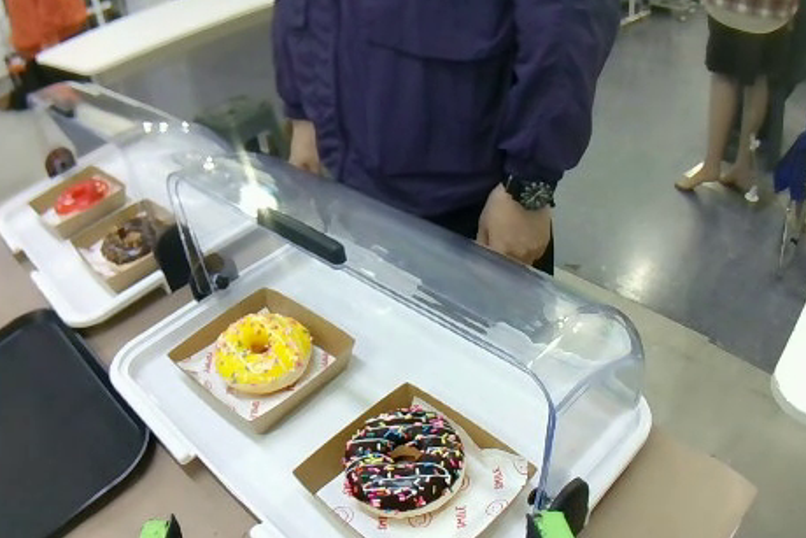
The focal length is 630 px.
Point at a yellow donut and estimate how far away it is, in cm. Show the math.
Pixel: (263, 351)
Opposite edges: (214, 353), (311, 353)
Size in the image = 311 - 214 = 97 px
Real size ≈ 9.5 cm
Depth = focal length · real size / size in the image = 630 · 9.5 / 97 = 61.7 cm
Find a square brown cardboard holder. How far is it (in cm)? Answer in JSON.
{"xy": [330, 335], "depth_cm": 60.4}
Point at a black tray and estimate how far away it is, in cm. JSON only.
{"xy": [18, 438], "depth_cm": 57.6}
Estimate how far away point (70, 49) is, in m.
1.823
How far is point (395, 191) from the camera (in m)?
0.828
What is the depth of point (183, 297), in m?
0.722
